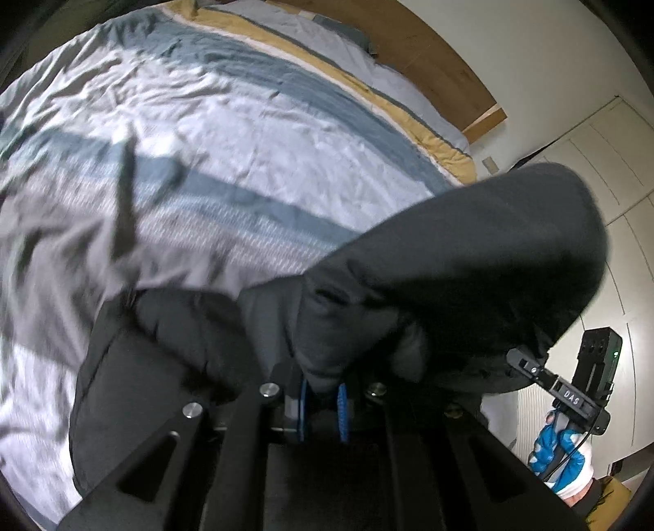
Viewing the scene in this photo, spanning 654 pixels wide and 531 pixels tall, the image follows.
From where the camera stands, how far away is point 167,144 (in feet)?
0.820

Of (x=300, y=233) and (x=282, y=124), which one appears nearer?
(x=300, y=233)

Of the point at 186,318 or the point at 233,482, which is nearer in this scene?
the point at 233,482

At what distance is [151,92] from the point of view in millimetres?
260

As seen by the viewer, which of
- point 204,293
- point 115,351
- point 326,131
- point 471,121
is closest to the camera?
point 115,351

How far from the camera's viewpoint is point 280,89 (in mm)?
457

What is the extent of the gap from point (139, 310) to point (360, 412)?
15.6cm

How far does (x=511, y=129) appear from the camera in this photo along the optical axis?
44.91 inches

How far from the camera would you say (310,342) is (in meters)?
0.081

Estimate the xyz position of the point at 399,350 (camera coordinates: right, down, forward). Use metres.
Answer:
(0.029, 0.029, 0.090)

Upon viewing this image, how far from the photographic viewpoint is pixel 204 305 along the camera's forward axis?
16.9 centimetres

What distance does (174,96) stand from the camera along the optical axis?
0.931 feet

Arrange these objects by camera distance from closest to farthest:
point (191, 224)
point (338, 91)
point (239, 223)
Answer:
point (191, 224), point (239, 223), point (338, 91)

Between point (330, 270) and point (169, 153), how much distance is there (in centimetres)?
29.9

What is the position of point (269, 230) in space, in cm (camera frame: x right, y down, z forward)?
(-6.5, -5.3, 29.5)

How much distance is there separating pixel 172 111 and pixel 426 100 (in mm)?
1176

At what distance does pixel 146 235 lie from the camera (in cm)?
20.5

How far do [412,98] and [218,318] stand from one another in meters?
1.204

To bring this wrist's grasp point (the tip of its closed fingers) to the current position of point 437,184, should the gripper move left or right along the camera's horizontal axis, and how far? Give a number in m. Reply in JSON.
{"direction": "right", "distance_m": 0.407}

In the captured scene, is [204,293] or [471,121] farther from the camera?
[471,121]

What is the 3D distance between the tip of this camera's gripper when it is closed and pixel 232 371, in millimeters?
77

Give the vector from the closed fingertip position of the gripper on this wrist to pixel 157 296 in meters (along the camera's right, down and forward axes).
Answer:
(-0.120, -0.019, 0.023)

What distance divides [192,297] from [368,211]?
1.123ft

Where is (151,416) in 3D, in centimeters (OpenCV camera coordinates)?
(-8.9, 7.3, 9.2)

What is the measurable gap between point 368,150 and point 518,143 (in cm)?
160.7

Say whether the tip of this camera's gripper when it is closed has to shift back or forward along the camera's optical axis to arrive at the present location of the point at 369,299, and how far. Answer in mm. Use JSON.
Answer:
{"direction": "back", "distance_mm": 52}

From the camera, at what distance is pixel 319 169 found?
40.3 cm
